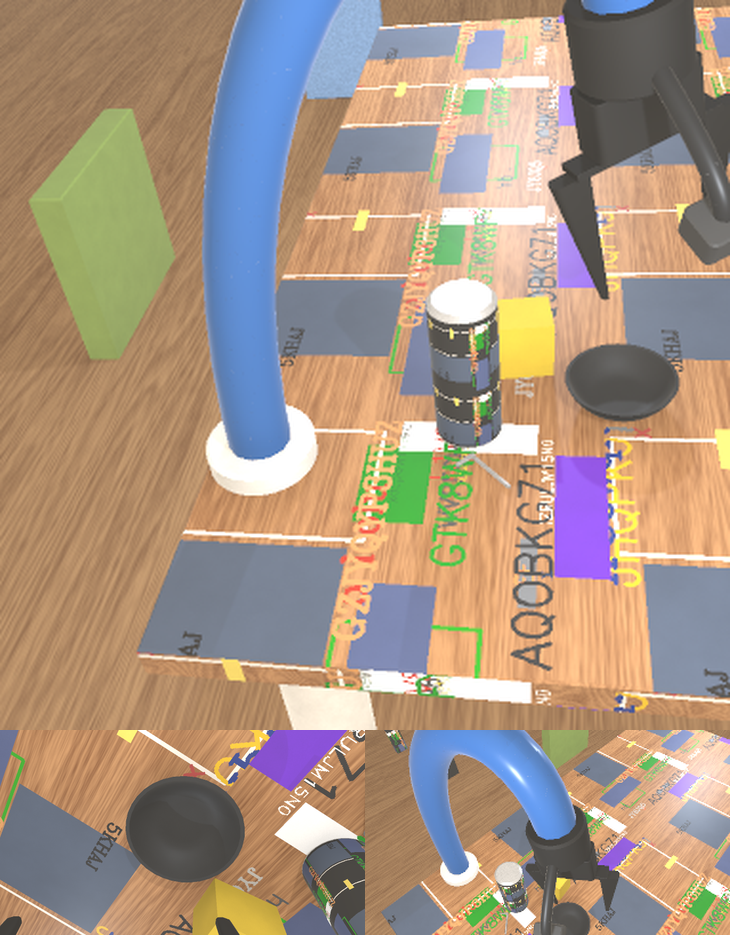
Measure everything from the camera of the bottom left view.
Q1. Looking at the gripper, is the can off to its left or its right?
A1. Right.

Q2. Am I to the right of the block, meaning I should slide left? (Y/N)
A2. N.

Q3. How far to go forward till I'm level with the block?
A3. 2.8 inches.

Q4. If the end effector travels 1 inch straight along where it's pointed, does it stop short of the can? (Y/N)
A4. Y.

